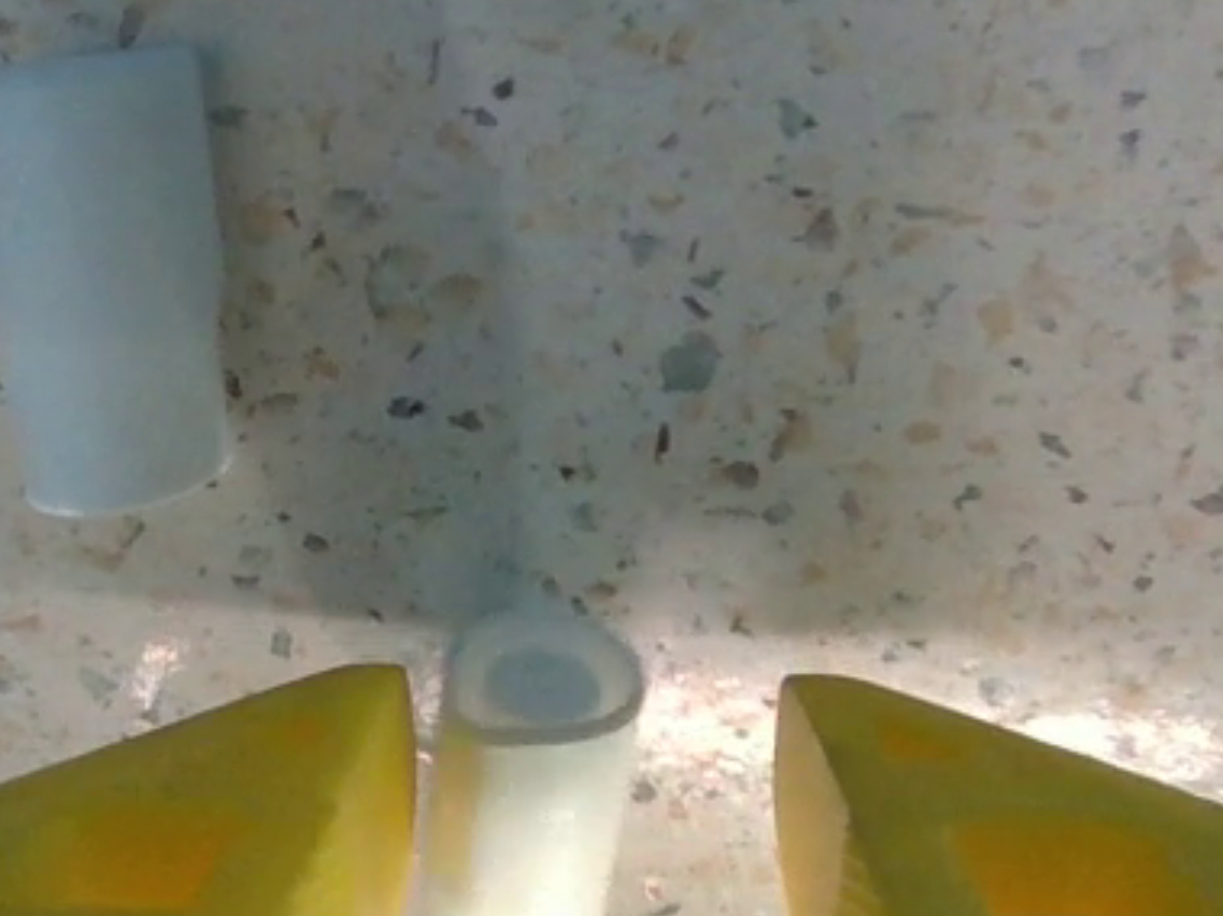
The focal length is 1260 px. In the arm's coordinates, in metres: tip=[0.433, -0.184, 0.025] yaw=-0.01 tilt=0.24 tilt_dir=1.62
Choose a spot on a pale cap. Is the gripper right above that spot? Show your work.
Pale cap: pixel (527, 846)
Spot straight below the gripper: (592, 703)
Error right in the picture ≈ -0.006 m
Error up in the picture ≈ -0.011 m
Picture right, in the arm's axes = (cos(yaw), sin(yaw)) = (cos(-0.01), sin(-0.01)) = (1.000, -0.010)
Picture up, in the arm's axes = (-sin(yaw), cos(yaw)) = (0.010, 1.000)
Move = error right * picture right + error up * picture up = -0.006 * (1.000, -0.010) + (-0.011) * (0.010, 1.000) = (-0.006, -0.011) m
Goal = tip + move = (0.433, -0.184) + (-0.006, -0.011) = (0.427, -0.195) m
Distance to move = sqrt((-0.006)^2 + (-0.011)^2) = 0.013 m
Lined up (within 0.02 m)? 0.013 < 0.02, so yes
